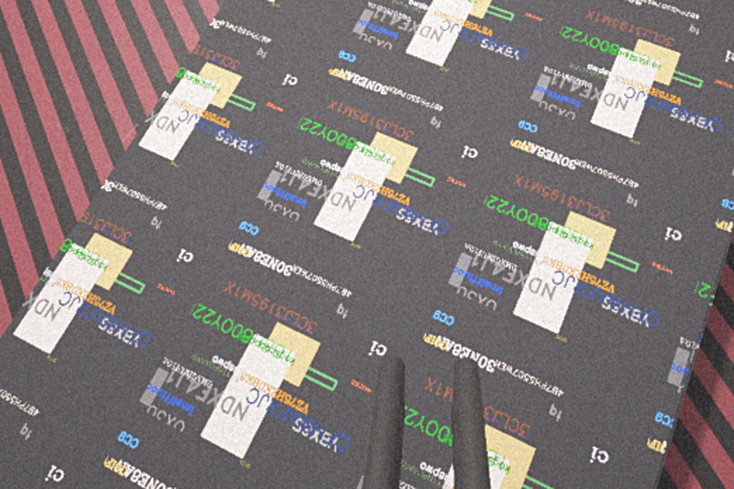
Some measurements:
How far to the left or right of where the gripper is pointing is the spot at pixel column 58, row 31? left: 13.2 cm
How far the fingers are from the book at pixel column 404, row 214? 5.2 cm
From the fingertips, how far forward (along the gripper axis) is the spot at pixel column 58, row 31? 12.5 cm
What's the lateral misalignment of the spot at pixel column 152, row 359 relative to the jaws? left: 6.6 cm
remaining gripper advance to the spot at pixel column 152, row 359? 3.0 cm
